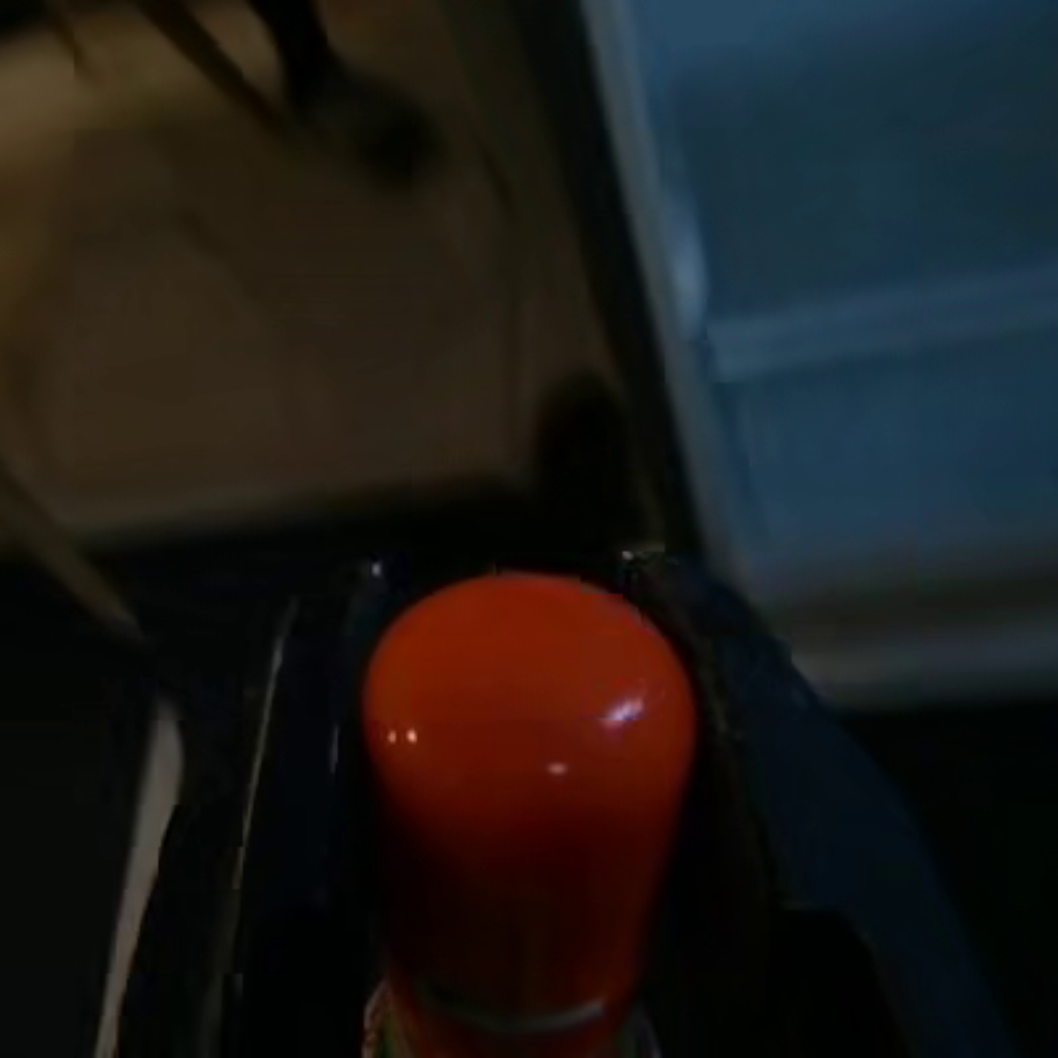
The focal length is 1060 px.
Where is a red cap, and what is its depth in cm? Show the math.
Pixel: (526, 771)
Opposite edges: (375, 815), (679, 815)
Span in the image = 679 - 375 = 304 px
True span ≈ 2.1 cm
Depth = focal length × true span / span in the image = 1060 × 2.1 / 304 = 7.3 cm
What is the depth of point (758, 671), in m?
0.078
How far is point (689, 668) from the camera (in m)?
0.079
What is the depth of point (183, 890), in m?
0.067
